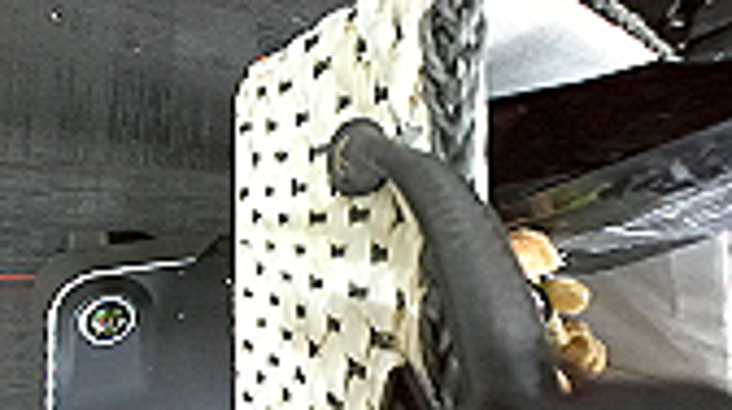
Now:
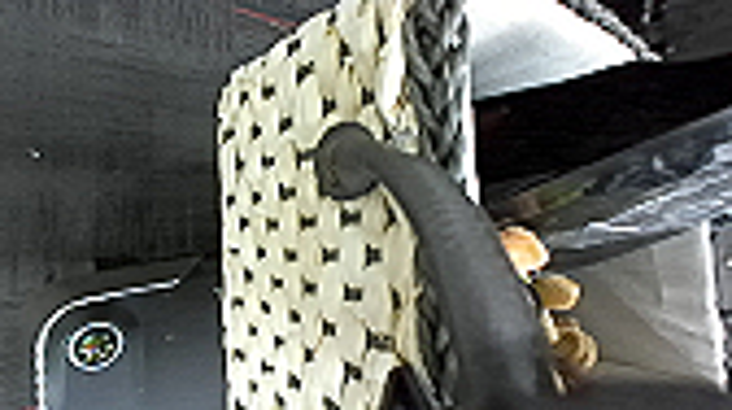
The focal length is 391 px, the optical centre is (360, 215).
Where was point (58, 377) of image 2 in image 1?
[68, 347]
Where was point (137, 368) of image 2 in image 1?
[147, 346]
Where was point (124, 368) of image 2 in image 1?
[134, 345]
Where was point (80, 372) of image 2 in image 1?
[91, 346]
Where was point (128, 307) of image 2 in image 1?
[142, 282]
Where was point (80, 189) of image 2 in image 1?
[97, 163]
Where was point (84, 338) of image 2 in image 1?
[97, 311]
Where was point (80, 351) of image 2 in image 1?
[92, 324]
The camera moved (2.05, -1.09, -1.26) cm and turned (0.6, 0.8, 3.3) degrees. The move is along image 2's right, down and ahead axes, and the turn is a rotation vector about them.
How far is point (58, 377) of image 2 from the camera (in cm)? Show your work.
Same point in image 1: (68, 347)
Lens distortion: small
Without the rotation = (68, 347) rotated by (-0.6, -0.8, -3.3) degrees = (67, 370)
Parallax in x = 67 - 58 = 9 px, too small to triangulate
Depth by eye ≈ 43.2 cm
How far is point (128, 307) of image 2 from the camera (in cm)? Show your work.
Same point in image 1: (142, 282)
Lens distortion: small
Without the rotation = (142, 282) rotated by (-0.6, -0.8, -3.3) degrees = (139, 299)
Parallax in x = 139 - 128 = 11 px
Pixels from centre = 139 - 360 = -221 px
Depth = (focal length × move right - pixels from centre × move ahead) / parallax = (391 × 2.05 - (-221) × (-1.26)) / 11 = (801.55 - 278.46) / 11 = 523.09 / 11 = 47.6 cm
